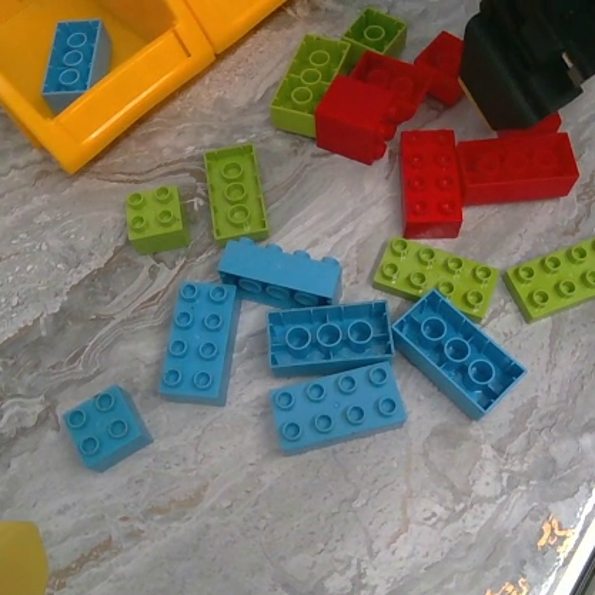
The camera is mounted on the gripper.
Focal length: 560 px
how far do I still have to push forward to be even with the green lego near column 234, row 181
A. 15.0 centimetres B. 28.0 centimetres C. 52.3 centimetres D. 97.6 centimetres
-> B.
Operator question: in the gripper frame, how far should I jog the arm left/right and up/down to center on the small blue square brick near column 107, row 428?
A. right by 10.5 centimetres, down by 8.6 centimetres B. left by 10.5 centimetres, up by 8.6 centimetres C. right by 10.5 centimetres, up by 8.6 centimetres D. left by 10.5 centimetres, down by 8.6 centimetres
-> D.
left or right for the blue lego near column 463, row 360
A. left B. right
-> B.
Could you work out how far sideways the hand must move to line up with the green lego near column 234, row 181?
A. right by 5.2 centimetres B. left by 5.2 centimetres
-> B.
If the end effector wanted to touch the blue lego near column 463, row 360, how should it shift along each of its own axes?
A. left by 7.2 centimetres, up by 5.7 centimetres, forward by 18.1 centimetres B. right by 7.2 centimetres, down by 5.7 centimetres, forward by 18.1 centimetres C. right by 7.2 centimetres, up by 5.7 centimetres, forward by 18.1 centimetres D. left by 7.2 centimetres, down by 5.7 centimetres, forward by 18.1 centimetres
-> B.
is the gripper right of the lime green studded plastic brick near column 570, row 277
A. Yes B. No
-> B.
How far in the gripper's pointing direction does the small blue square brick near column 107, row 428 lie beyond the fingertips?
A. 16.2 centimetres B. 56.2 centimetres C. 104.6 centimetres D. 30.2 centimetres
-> A.
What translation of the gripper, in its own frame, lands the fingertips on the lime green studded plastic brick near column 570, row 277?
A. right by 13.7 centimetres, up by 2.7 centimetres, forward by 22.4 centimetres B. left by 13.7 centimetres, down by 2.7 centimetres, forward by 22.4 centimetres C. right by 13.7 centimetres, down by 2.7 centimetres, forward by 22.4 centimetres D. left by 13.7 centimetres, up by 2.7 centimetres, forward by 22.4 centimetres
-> C.
